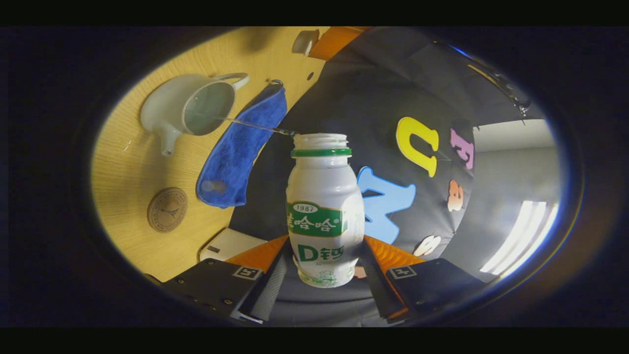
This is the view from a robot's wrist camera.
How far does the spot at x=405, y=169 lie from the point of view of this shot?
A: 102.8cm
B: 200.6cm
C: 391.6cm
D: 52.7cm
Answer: D
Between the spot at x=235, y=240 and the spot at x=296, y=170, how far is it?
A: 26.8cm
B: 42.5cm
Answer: B
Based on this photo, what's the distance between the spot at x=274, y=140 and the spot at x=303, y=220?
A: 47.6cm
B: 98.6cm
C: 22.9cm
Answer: A
